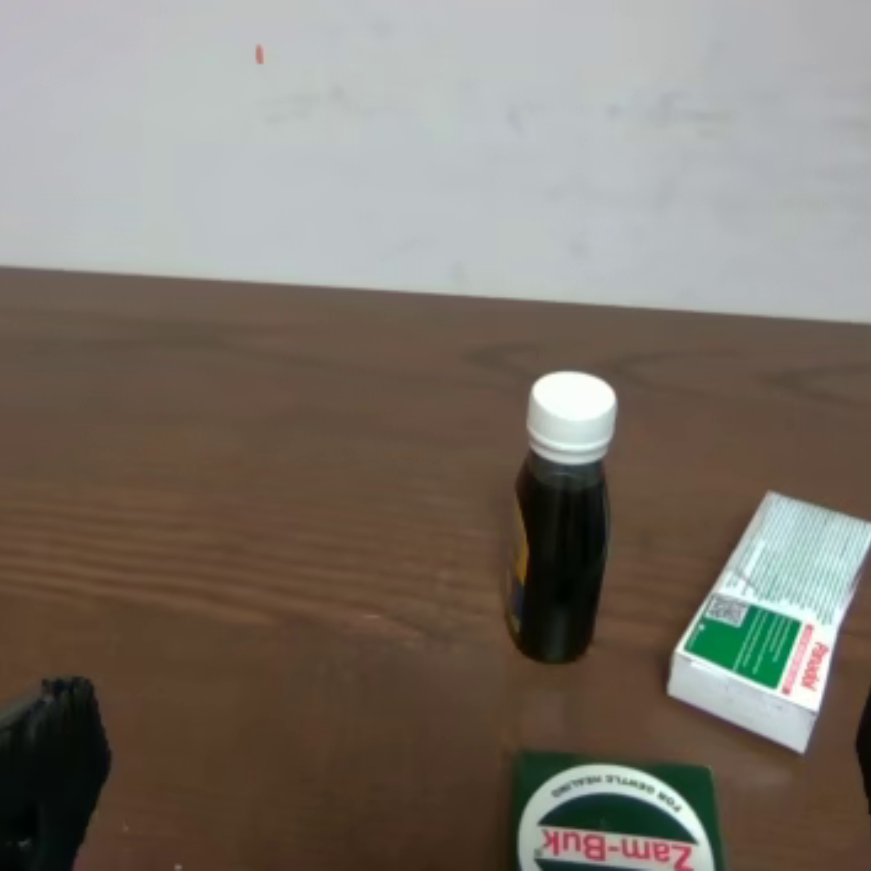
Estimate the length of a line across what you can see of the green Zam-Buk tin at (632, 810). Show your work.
True span ≈ 6.1 cm
Edges: (513, 810), (717, 810)
Span in pixels = 717 − 513 = 204 px
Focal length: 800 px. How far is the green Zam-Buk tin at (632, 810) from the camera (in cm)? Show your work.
Distance = focal length × true span / span in pixels = 800 × 6.1 / 204 = 23.9 cm
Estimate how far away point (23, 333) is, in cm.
54.9
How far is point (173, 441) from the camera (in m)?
0.439
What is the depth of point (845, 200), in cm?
55.1
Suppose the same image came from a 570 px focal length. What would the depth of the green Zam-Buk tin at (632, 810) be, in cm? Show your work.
Distance = focal length × true span / span in pixels = 570 × 6.1 / 204 = 17.0 cm
